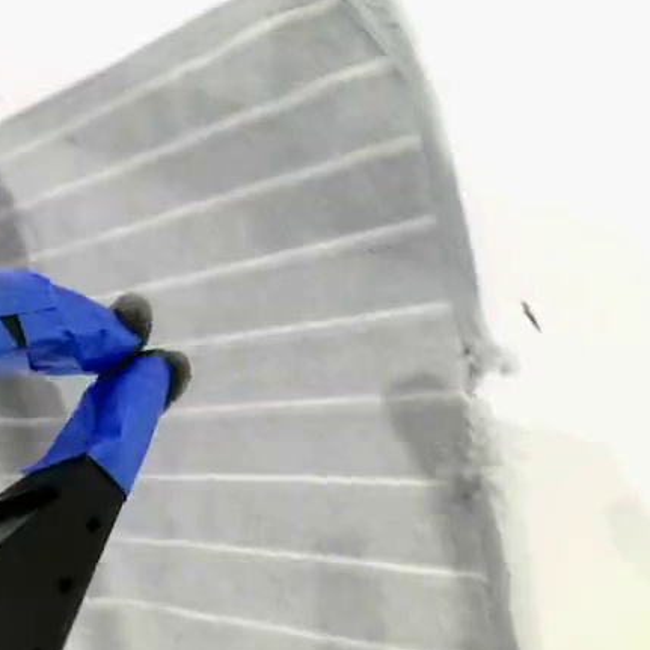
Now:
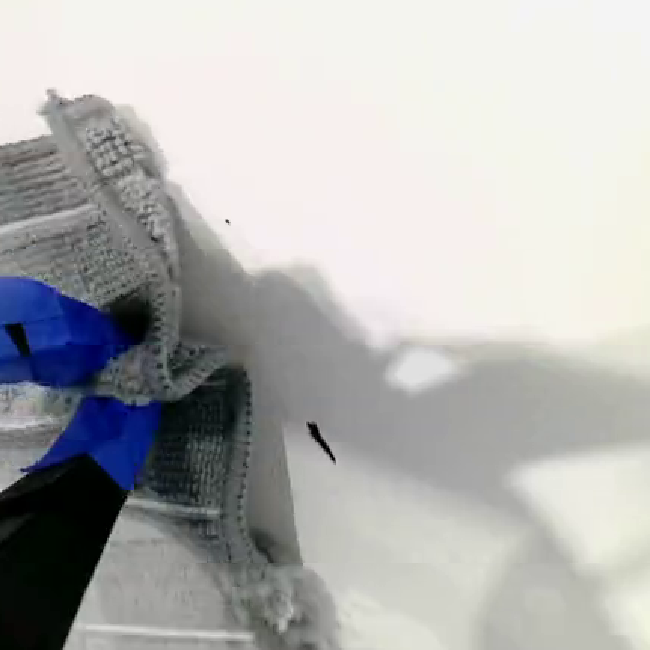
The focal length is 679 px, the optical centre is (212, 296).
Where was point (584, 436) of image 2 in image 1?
out of view
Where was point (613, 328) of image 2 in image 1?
out of view
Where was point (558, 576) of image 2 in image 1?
out of view
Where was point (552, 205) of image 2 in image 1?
out of view
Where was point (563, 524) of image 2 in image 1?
out of view
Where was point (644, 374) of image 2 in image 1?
out of view
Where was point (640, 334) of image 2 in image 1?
out of view
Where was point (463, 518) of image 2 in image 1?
out of view
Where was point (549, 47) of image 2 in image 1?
out of view
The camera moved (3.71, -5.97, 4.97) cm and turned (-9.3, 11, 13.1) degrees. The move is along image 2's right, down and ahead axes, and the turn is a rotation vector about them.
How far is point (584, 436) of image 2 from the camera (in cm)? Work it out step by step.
Match in image 1: out of view, so can't triangulate
Estimated depth ≈ 13.2 cm
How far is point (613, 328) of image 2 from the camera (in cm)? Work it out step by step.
Match in image 1: out of view, so can't triangulate
Estimated depth ≈ 12.5 cm
